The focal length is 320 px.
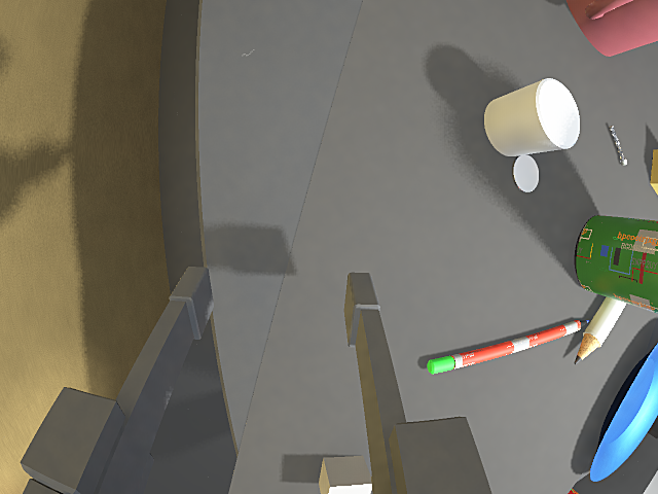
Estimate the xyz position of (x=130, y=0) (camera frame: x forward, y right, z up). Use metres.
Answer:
(0.409, -0.373, 0.478)

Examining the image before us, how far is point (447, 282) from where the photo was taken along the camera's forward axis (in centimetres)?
15.8

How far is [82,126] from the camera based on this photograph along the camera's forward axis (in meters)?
0.335

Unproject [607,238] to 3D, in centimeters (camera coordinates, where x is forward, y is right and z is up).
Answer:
(14.7, 17.0, 0.5)

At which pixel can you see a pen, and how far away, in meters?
(502, 348), 0.164 meters

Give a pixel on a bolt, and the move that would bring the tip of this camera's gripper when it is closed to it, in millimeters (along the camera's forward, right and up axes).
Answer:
[618,146], offset (53, 244, 92)

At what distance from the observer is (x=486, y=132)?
5.91 inches

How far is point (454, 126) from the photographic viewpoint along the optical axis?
0.487ft

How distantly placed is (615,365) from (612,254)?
0.165 meters

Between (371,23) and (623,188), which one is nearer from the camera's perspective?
(371,23)

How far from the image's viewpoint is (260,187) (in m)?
0.137

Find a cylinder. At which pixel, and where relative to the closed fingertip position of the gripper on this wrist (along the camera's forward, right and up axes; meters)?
(533, 119), offset (-0.003, 0.109, 0.071)

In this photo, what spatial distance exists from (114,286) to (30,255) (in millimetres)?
208

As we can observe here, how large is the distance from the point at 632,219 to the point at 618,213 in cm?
6.1

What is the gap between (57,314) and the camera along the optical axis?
27.4cm

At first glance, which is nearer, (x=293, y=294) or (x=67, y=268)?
(x=293, y=294)

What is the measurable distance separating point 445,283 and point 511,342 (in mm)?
63

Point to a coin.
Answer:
(525, 173)

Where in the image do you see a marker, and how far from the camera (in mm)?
(599, 326), 174 mm

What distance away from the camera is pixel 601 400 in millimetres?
213

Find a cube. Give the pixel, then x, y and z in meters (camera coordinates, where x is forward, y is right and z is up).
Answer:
(344, 475), at (0.147, 0.011, -0.125)

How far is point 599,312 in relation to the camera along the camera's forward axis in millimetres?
181

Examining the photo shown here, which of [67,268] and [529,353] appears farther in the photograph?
[67,268]
